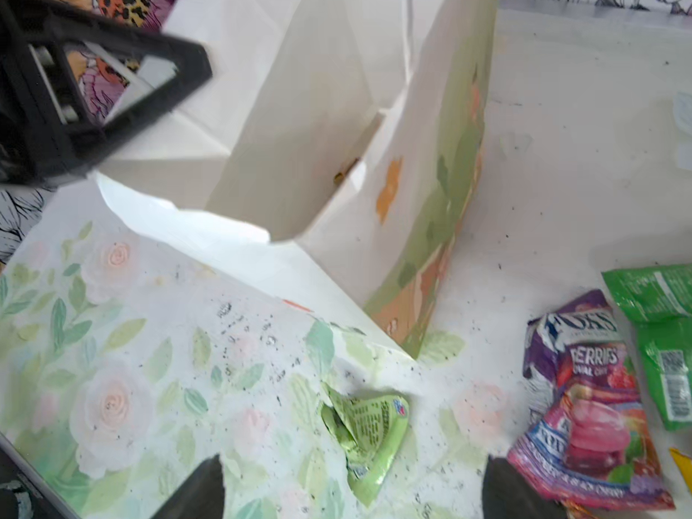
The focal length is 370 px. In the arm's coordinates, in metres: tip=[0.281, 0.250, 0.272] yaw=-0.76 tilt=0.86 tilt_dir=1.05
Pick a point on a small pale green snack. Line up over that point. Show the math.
Small pale green snack: at (367, 433)
Where the gripper would land: (427, 434)
Gap right in the picture ~ -0.046 m
Gap up in the picture ~ 0.002 m
Picture right, in the arm's axes = (cos(yaw), sin(yaw)) = (cos(-0.76), sin(-0.76)) = (0.725, -0.689)
Picture up, in the arm's axes = (-sin(yaw), cos(yaw)) = (0.689, 0.725)
Move = gap right * picture right + gap up * picture up = -0.046 * (0.725, -0.689) + 0.002 * (0.689, 0.725) = (-0.032, 0.033) m
New position = tip + move = (0.281, 0.250) + (-0.032, 0.033) = (0.249, 0.283) m
Length of the move = sqrt((-0.032)**2 + 0.033**2) = 0.046 m
Lined up already (within 0.02 m)? 0.046 >= 0.02, so no
